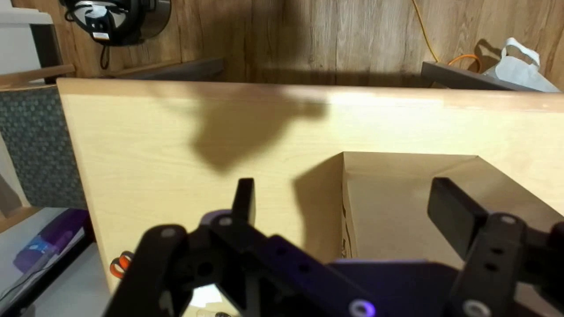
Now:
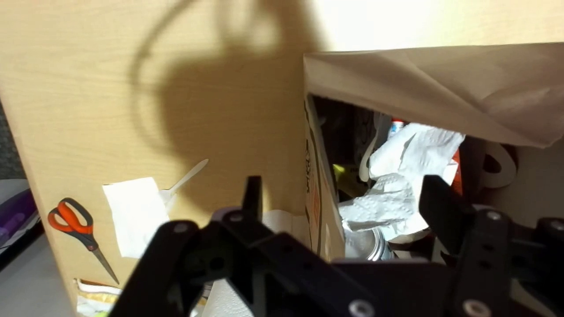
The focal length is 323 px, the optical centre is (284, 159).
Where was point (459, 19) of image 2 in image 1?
[487, 133]
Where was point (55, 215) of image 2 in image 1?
[115, 265]
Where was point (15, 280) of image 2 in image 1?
[63, 293]
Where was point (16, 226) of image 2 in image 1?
[65, 243]
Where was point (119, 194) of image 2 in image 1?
hidden
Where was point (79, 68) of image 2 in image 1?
[147, 151]
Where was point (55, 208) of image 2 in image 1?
[116, 258]
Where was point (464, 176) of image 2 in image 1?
hidden
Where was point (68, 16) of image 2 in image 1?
[142, 111]
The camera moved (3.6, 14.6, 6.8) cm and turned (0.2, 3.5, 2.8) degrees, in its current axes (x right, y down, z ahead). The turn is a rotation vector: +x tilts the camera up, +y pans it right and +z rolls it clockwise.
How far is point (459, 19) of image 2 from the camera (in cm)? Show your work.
In image 1: (487, 133)
Lens distortion: small
Corrected for the turn = (487, 133) rotated by (-0.2, -3.5, -2.8) degrees = (459, 126)
Parallax in y = 126 - 19 = 107 px
Pixels from centre = 126 - 159 = -33 px
Depth = (focal length * move down - pixels from centre * move ahead) / parallax = (323 * 14.6 - (-33) * 6.8) / 107 = (4715.8 - (-224.4)) / 107 = 4940.2 / 107 = 46.2 cm
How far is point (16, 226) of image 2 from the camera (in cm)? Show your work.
In image 1: (65, 243)
Lens distortion: small
Corrected for the turn = (65, 243) rotated by (-0.2, -3.5, -2.8) degrees = (39, 260)
Parallax in y = 260 - 226 = 34 px
Pixels from centre = 260 - 159 = 101 px
Depth = (focal length * move down - pixels from centre * move ahead) / parallax = (323 * 14.6 - 101 * 6.8) / 34 = (4715.8 - 686.8) / 34 = 4029 / 34 = 118.5 cm
